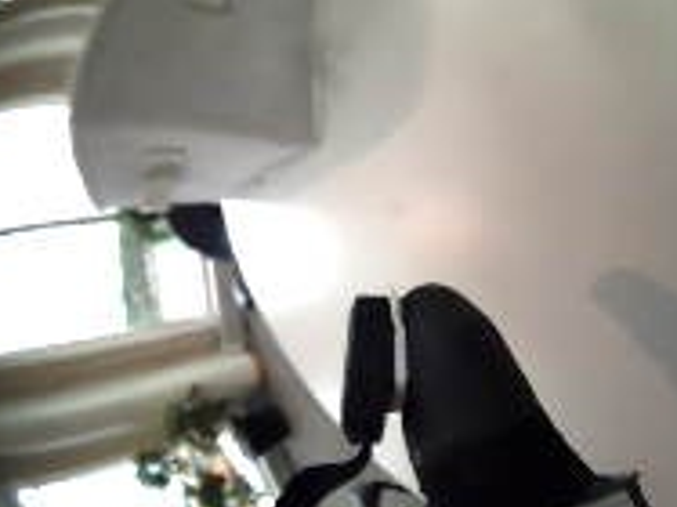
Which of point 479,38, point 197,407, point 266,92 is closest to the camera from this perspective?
point 479,38

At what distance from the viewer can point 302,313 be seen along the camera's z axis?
0.22m

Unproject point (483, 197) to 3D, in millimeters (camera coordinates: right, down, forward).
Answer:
(63, -24, 111)

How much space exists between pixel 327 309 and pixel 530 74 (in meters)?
0.18

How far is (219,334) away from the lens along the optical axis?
5.892ft

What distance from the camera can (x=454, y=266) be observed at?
12.5cm

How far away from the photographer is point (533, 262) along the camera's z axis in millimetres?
98

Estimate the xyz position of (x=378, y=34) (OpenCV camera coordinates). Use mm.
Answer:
(22, -130, 136)

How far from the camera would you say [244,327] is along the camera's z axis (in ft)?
5.93

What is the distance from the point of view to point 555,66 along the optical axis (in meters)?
0.08

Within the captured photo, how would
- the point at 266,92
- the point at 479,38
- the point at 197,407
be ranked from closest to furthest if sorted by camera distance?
the point at 479,38 < the point at 266,92 < the point at 197,407

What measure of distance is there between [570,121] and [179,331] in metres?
2.08

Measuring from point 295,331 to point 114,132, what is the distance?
0.633 ft

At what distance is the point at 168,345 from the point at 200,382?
0.37 m

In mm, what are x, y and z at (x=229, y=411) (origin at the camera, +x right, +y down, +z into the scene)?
(-674, 973, 1546)

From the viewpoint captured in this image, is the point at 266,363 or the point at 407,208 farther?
the point at 266,363

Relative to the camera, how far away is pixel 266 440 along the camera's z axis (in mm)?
1413

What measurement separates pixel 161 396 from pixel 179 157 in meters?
1.75

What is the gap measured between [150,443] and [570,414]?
1984mm

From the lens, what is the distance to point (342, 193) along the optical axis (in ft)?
0.57

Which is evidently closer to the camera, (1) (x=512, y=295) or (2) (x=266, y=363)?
(1) (x=512, y=295)

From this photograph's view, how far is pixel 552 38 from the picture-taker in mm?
74

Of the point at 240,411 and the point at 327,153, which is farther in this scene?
the point at 240,411
